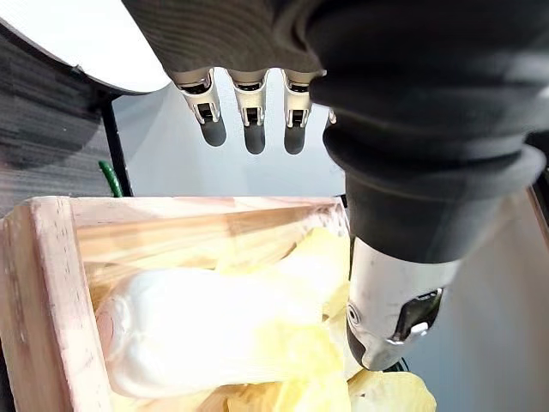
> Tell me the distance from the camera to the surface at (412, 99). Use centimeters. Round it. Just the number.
5
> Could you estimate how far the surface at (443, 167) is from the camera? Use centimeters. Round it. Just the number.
6
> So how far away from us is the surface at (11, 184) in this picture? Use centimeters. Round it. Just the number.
65
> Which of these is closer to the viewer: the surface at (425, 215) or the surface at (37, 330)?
surface at (425, 215)
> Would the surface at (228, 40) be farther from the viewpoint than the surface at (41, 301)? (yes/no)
no
